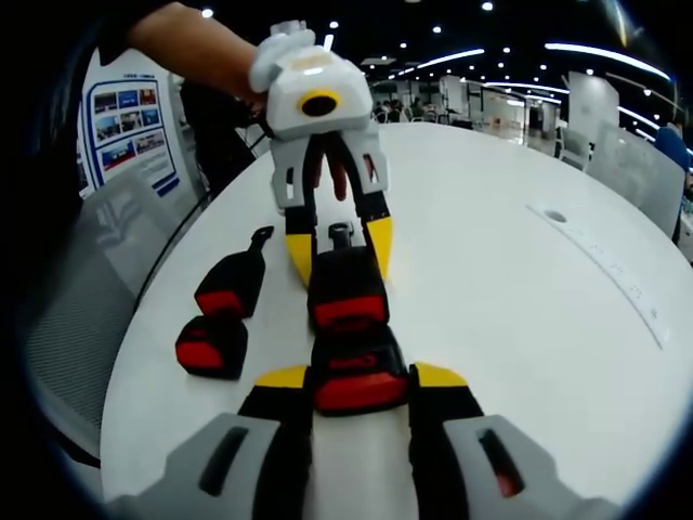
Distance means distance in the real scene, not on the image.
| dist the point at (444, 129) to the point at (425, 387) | 130 cm |
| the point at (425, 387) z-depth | 8 cm |
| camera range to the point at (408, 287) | 18 cm |
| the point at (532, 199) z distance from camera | 29 cm |
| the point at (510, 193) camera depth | 31 cm |
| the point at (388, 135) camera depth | 86 cm |
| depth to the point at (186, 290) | 21 cm |
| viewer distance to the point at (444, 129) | 101 cm |
